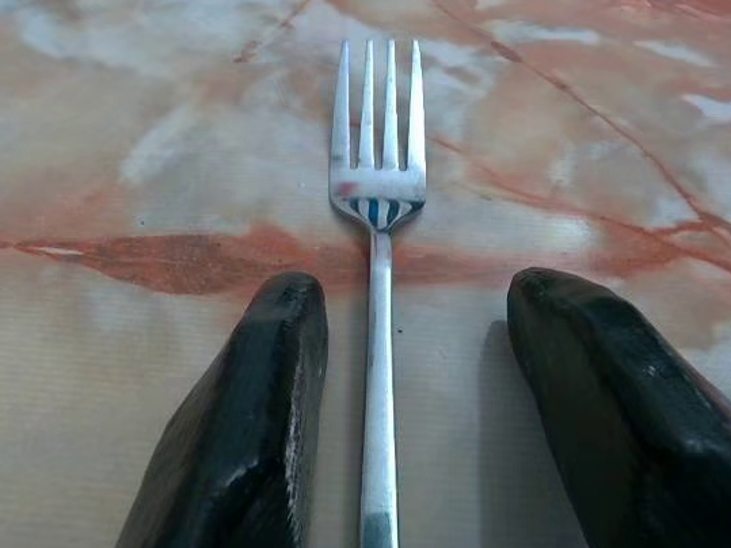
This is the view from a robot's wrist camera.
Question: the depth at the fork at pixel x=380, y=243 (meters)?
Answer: approx. 0.121 m

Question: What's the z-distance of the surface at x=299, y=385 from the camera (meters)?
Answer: approx. 0.075 m

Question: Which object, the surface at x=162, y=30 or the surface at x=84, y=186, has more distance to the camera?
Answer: the surface at x=162, y=30

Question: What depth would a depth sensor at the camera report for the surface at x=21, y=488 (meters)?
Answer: approx. 0.089 m

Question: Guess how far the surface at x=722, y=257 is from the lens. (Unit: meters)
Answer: approx. 0.124 m

